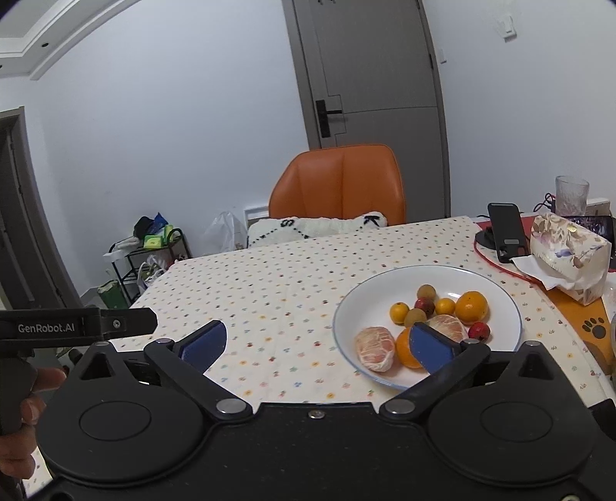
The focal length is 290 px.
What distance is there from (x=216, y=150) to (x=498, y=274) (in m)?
1.77

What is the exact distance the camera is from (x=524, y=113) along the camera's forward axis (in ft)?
2.59

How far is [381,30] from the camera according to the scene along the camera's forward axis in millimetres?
1340

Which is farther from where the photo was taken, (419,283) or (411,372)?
(419,283)

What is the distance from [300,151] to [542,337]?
168.1 cm

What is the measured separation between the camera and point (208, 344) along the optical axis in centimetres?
11.0

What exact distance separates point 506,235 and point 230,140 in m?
1.68

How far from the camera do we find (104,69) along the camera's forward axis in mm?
1376

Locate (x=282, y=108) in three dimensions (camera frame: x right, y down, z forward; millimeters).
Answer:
(-213, -895, 1595)

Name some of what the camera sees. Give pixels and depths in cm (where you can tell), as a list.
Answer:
- peeled mandarin [374, 353]: 25.6 cm
- glass [572, 195]
- stand [506, 231]: 41.7 cm
- white plate [497, 290]: 29.0 cm
- patterned tissue pack [566, 251]

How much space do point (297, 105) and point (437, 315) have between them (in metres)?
1.63

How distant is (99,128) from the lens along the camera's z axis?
1581mm

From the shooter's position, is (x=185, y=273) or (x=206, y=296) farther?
(x=185, y=273)

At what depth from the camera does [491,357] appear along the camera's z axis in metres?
0.08

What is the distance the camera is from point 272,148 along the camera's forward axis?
1704 mm

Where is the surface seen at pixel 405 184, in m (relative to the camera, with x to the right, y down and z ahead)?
(0.580, -0.453, 1.770)

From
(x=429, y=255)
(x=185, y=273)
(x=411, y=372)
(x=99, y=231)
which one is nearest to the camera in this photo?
(x=411, y=372)

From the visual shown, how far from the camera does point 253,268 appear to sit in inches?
21.74
